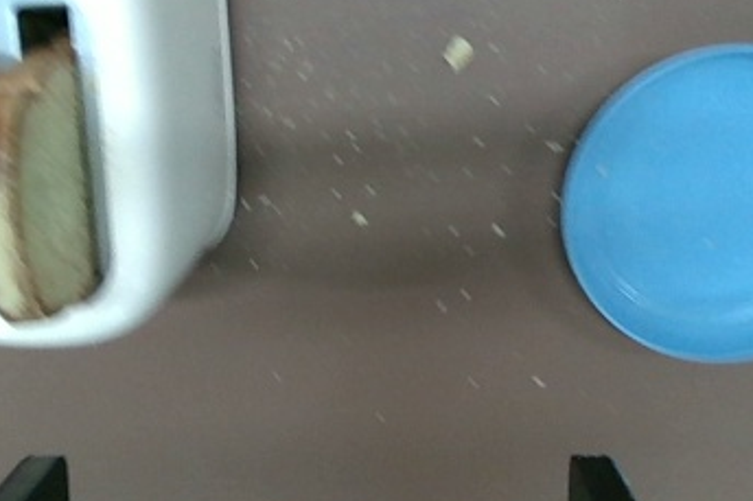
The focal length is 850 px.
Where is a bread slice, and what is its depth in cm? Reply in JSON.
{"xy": [25, 138], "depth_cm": 32.4}
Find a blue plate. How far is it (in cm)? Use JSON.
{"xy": [730, 189], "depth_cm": 53.1}
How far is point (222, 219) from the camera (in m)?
0.522
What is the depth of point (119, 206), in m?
0.386
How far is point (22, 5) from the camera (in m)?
0.373
